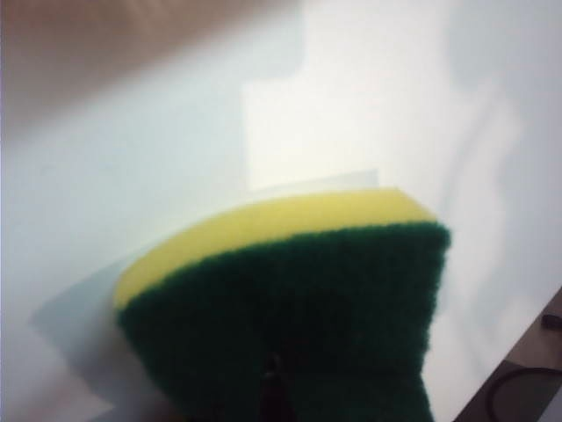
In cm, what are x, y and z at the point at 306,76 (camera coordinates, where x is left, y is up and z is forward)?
(-0.5, 3.5, 10.4)

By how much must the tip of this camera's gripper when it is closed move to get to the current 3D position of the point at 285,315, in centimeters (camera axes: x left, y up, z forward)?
(-0.8, 1.0, 1.4)

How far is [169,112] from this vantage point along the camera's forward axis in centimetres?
9.0

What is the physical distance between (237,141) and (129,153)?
0.082 feet

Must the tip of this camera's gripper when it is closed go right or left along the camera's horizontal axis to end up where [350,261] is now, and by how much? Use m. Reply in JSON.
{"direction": "right", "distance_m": 0.027}

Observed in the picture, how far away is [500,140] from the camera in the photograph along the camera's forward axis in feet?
0.458

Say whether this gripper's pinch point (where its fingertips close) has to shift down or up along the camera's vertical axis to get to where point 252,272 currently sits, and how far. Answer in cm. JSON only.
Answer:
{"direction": "up", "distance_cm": 2.2}

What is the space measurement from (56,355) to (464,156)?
12.8 centimetres

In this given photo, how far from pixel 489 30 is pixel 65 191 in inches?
5.27

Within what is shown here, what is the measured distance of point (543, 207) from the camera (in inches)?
6.10

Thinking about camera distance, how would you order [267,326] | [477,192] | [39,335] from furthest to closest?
1. [477,192]
2. [267,326]
3. [39,335]

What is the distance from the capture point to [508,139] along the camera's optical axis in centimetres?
14.2

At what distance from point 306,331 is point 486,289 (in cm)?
7.5

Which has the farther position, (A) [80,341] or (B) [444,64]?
(B) [444,64]

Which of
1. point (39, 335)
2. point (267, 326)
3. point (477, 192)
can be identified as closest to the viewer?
point (39, 335)

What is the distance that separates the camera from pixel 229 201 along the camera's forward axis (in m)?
0.098

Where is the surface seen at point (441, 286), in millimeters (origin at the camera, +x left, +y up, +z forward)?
(-52, -25, 136)

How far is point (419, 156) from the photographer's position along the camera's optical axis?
124 mm

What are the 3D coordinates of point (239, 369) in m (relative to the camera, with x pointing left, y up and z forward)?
(0.013, -0.041, 0.105)

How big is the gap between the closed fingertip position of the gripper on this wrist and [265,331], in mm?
14

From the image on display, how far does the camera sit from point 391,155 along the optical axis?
119 millimetres

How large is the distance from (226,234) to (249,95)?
0.113ft

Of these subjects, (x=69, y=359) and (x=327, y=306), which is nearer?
(x=69, y=359)

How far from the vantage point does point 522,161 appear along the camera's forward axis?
0.480 feet

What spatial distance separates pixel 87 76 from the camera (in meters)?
0.082
